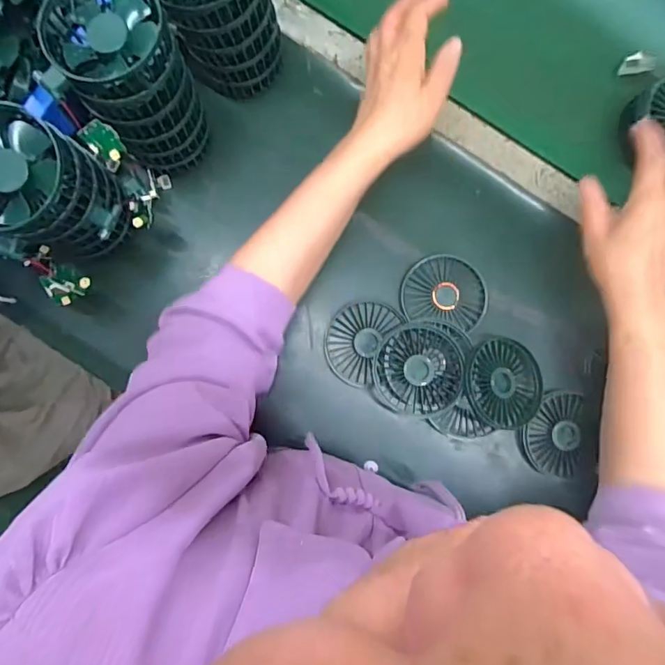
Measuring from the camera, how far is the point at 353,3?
0.52m

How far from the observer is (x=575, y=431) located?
488 millimetres

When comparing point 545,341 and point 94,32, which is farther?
point 545,341

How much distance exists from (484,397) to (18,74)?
1.653ft

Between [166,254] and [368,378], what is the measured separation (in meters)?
0.24

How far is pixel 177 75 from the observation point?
394 mm

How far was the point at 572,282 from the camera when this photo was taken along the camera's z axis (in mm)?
499

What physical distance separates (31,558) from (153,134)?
1.137ft

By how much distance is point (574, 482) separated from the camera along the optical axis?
475mm

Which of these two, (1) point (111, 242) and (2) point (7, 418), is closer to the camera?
(1) point (111, 242)

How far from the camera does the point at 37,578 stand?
0.596 ft

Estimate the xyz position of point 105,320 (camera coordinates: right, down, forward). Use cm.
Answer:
(-22.6, -1.2, 48.3)

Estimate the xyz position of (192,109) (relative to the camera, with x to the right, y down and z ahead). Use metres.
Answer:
(-0.125, -0.198, 0.430)

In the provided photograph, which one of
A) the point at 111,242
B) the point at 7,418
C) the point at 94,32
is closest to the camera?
the point at 94,32

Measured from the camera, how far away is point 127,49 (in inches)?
14.53

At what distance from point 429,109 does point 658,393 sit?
300mm

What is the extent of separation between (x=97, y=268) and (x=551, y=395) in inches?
18.28

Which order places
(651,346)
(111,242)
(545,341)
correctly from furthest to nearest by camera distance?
(545,341) > (111,242) > (651,346)

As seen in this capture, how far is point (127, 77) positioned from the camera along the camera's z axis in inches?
14.28

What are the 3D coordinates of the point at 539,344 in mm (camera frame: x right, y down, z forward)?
(214, 13, 499)

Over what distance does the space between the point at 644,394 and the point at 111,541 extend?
0.41 meters

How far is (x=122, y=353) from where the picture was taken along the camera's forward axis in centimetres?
50.4

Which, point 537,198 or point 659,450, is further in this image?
point 537,198
